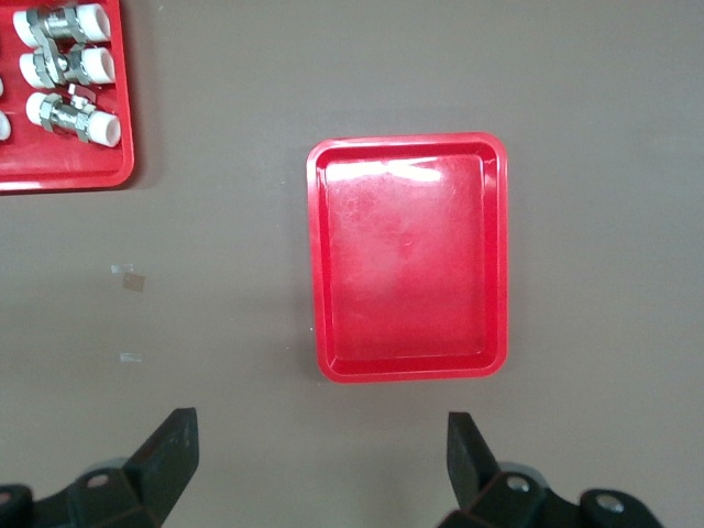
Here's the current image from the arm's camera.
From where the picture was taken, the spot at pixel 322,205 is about 58.1 centimetres away.
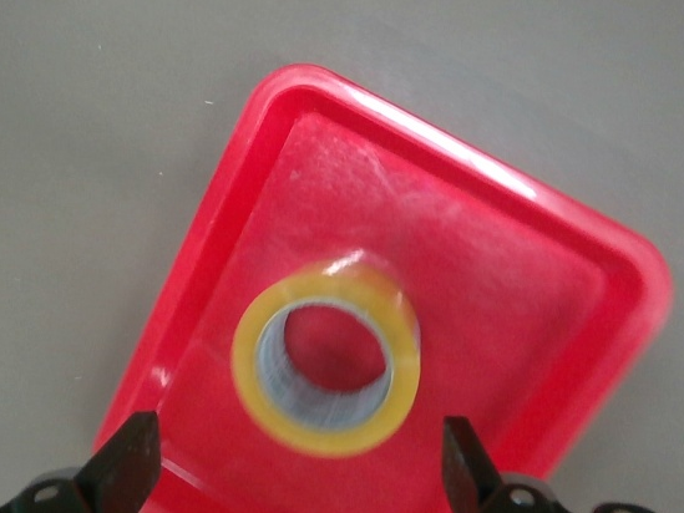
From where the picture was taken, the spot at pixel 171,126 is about 32.5 centimetres away.
